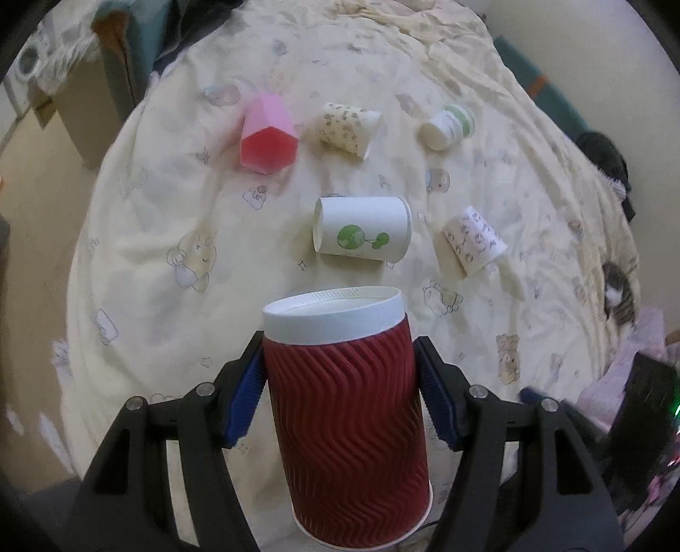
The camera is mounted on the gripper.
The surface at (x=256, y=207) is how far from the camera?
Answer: Depth: 10.1 in.
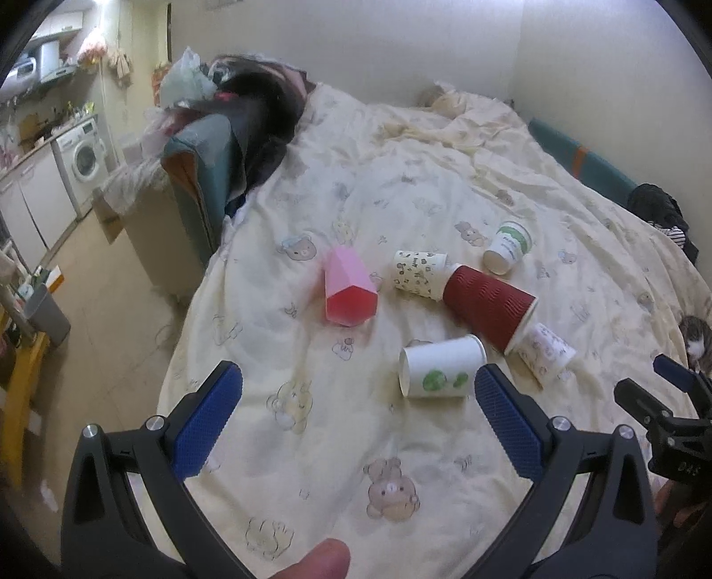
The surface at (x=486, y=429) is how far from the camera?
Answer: Depth: 10.1 in.
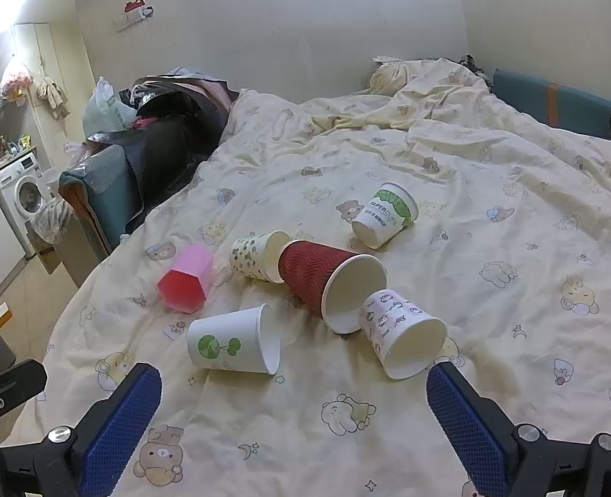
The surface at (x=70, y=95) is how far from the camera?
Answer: Depth: 93.9 in.
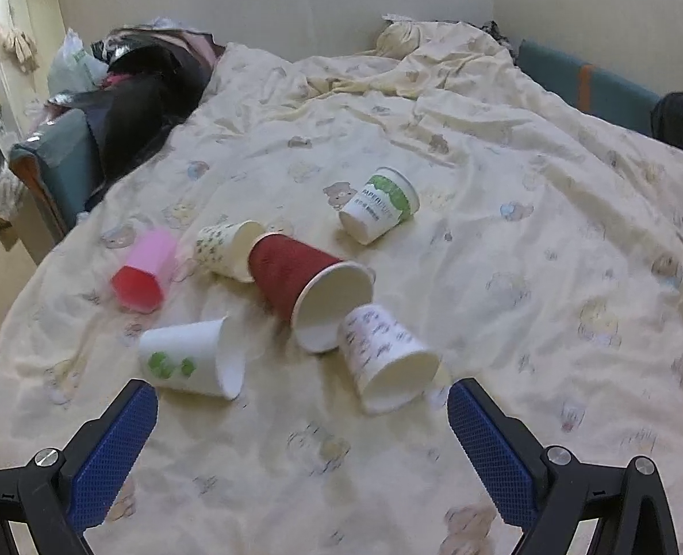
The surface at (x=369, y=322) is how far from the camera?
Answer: Depth: 11.1 in.
